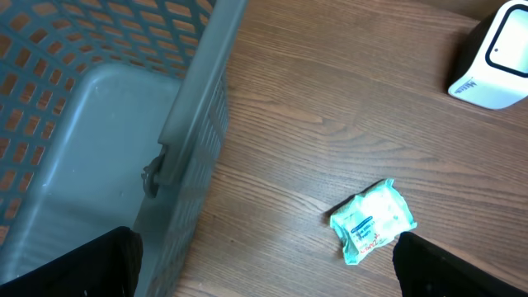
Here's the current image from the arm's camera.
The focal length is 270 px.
Would the gripper have to move left or right to meet the packet? -> right
Is the grey basket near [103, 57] inside 200 millimeters of the manipulator's finger tips? Answer yes or no. -> no
Moving forward 100 millimeters along where it's aimed, does the hand stay short of the packet? Answer yes or no. -> yes
